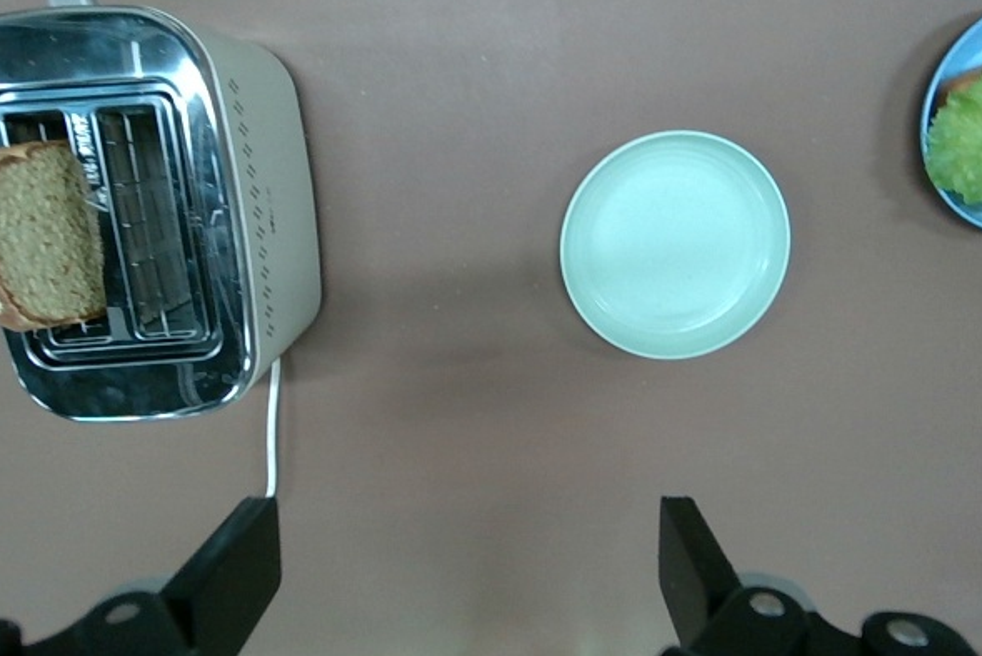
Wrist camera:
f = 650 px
gripper approach distance the toaster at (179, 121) - 21 cm
gripper-closest of the blue plate at (676, 226) and the slice at (37, 249) - the slice
the toaster offset from gripper (L/R) - left: 18 cm
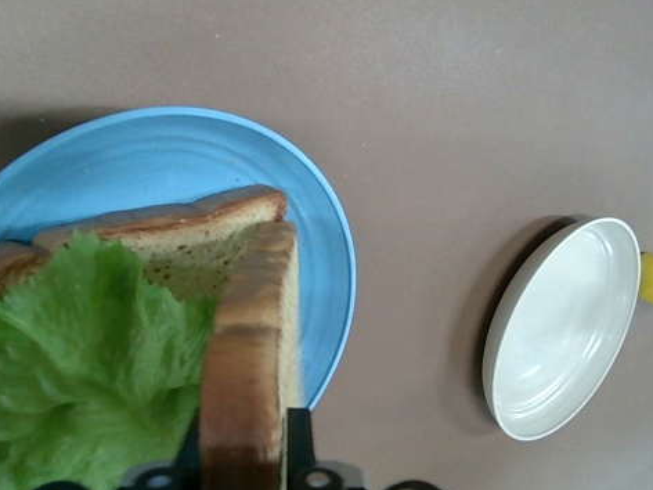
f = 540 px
gripper approach distance the blue plate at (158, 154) - 8 cm
the blue plate offset from gripper (L/R) - left: 5 cm
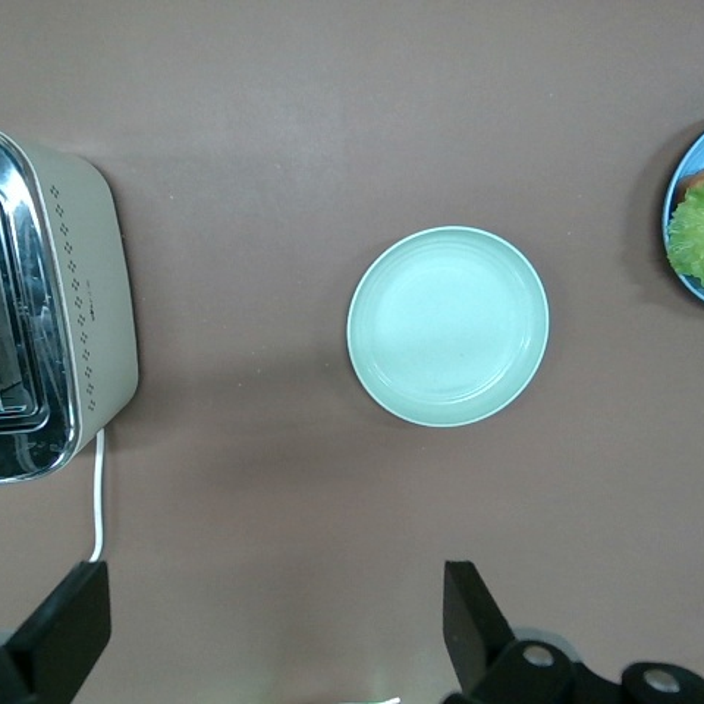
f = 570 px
gripper approach distance the plate at (448, 311) - 41 cm
the plate at (448, 311) offset from gripper (L/R) - right: 14 cm
